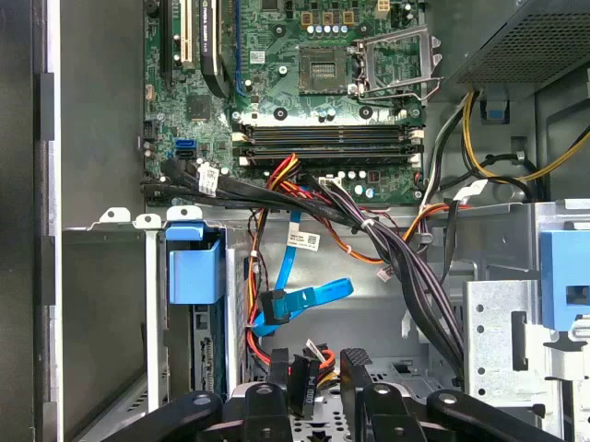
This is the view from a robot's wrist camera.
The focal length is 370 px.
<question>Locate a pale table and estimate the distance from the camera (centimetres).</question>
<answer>pale table not found</answer>
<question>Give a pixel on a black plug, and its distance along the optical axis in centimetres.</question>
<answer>(x=302, y=372), 15.8 cm</answer>
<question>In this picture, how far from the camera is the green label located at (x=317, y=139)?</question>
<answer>not visible</answer>
